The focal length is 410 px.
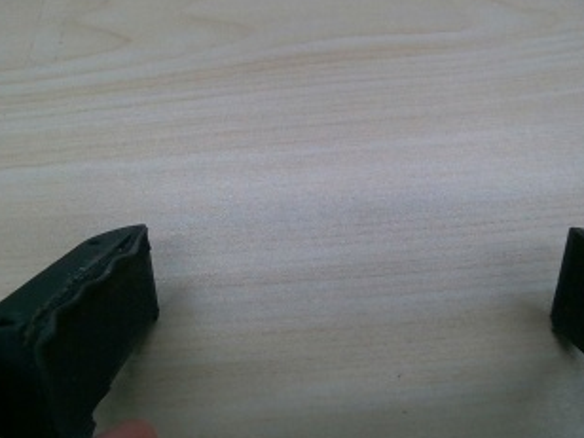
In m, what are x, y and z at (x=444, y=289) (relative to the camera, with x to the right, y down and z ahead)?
(0.038, 0.017, 0.100)

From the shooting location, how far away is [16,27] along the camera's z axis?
0.150 m

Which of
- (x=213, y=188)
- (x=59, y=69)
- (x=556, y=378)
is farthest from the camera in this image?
(x=59, y=69)

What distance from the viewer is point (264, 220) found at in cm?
11.1

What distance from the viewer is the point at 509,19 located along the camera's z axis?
0.140m

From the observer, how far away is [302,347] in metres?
0.096

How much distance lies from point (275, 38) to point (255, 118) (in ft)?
0.111

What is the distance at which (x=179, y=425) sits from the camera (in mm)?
91

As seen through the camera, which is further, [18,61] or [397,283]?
[18,61]

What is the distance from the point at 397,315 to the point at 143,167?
0.081m

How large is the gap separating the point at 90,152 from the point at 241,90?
0.049 m

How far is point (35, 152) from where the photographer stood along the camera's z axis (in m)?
0.126

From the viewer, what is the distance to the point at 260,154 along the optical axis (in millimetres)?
121

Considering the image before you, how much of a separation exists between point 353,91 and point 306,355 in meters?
0.081

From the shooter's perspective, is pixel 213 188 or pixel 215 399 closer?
pixel 215 399

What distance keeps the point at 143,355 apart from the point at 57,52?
109 mm

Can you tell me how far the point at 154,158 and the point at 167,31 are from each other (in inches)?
2.08

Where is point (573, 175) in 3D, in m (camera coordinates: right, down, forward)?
(0.080, -0.012, 0.111)

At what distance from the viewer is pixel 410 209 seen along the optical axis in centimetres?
11.0

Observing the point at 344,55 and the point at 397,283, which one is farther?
the point at 344,55

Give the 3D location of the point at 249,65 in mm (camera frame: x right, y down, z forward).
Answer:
(-14, -51, 137)

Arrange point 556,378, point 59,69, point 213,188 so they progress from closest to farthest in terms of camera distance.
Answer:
point 556,378
point 213,188
point 59,69

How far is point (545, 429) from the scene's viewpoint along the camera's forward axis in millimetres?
85
